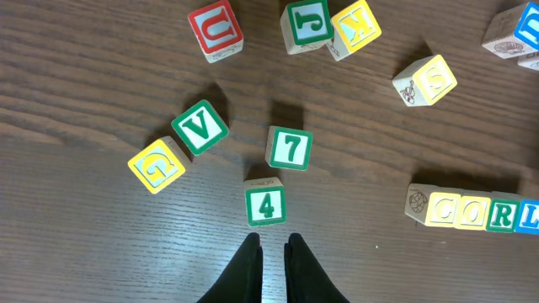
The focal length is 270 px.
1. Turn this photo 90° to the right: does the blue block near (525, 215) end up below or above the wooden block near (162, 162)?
below
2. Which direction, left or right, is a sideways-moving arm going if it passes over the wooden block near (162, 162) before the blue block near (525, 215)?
right
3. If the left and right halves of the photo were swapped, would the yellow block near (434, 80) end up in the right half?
no
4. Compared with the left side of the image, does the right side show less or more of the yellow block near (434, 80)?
more
